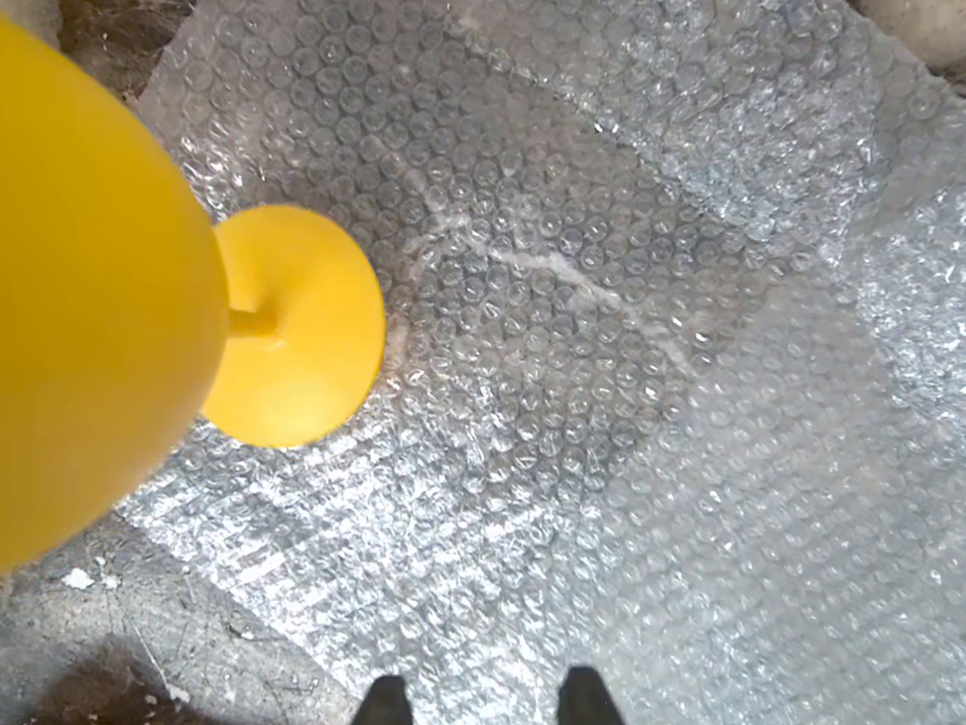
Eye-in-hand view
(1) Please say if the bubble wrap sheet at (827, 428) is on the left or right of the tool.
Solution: right
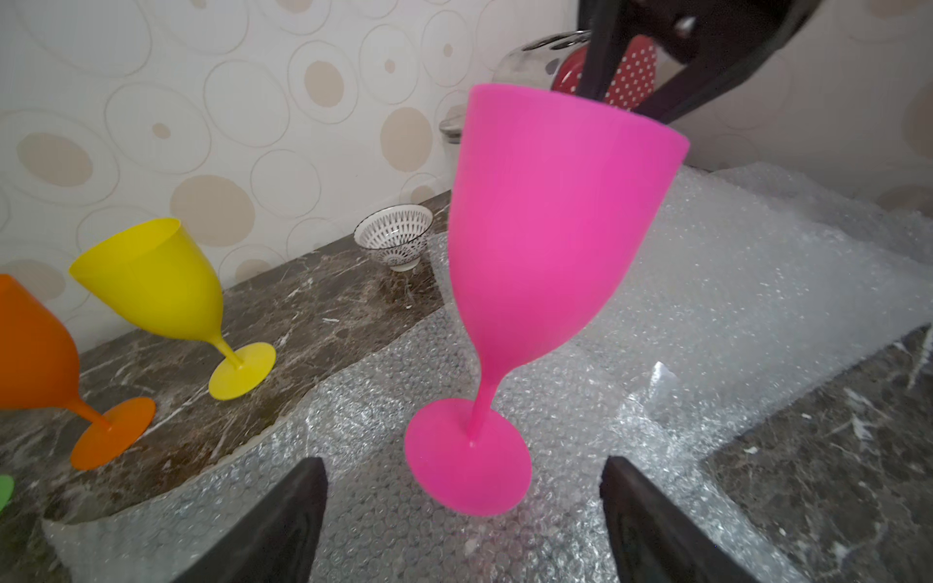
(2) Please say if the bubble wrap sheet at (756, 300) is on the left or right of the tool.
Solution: right
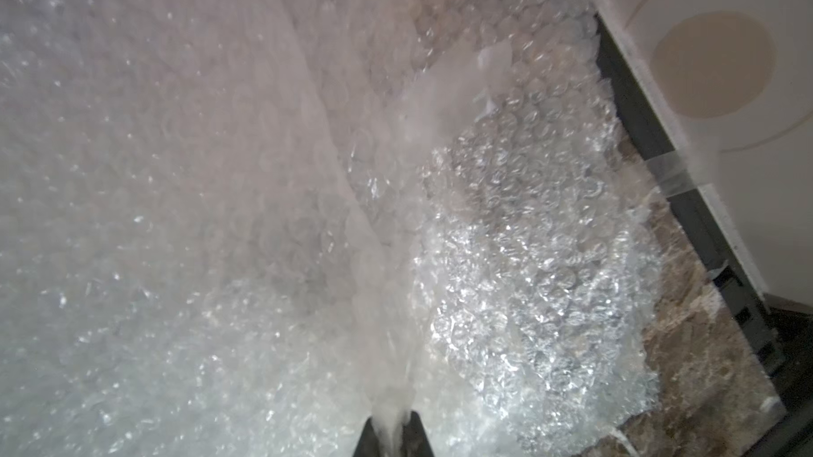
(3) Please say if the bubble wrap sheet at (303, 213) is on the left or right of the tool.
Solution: left
